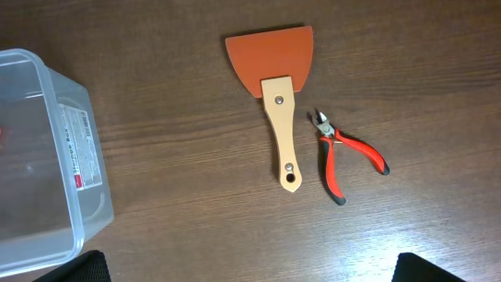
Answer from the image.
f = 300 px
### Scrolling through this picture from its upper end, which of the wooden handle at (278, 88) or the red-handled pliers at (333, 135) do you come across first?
the wooden handle

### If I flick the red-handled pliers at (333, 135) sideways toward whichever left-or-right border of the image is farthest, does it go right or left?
left

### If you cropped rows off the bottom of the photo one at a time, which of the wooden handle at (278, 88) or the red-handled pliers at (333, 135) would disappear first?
the red-handled pliers

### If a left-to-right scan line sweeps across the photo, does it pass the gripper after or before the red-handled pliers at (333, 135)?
before

